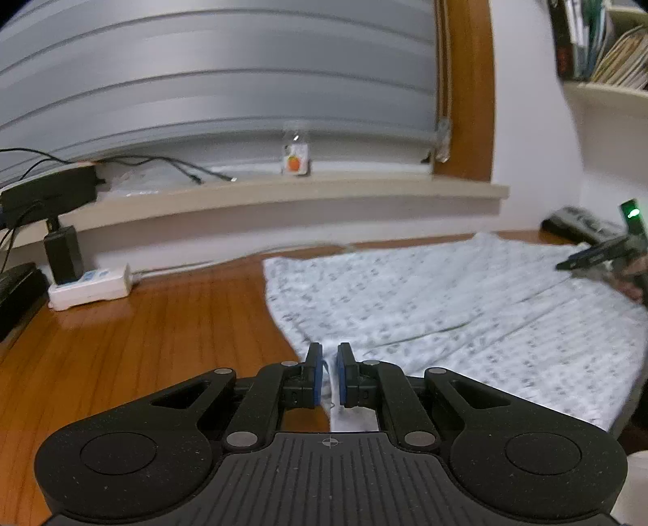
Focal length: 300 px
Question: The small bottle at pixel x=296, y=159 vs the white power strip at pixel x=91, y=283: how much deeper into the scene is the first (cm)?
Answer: ~14.4 centimetres.

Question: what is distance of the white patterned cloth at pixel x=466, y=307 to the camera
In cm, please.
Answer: ~30.7 centimetres.

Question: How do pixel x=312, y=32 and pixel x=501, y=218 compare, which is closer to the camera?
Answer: Pixel x=312, y=32.

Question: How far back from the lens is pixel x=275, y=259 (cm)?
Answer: ~40.2 centimetres.

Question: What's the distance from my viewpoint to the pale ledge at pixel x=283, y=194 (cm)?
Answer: ~39.4 centimetres.

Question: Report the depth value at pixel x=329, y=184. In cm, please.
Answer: ~41.4 centimetres.

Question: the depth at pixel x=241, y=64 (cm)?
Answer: ~38.7 centimetres.

